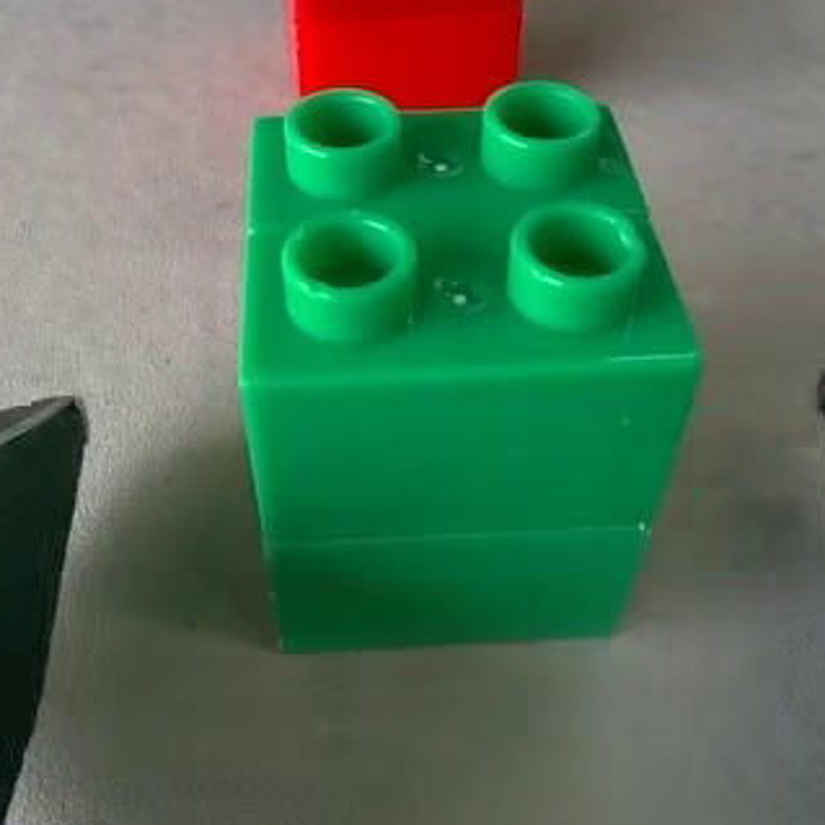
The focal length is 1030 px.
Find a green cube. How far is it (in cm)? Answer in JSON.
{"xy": [474, 358], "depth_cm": 7.3}
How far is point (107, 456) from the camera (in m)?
0.12
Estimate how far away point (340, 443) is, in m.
0.08
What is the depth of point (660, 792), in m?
0.09
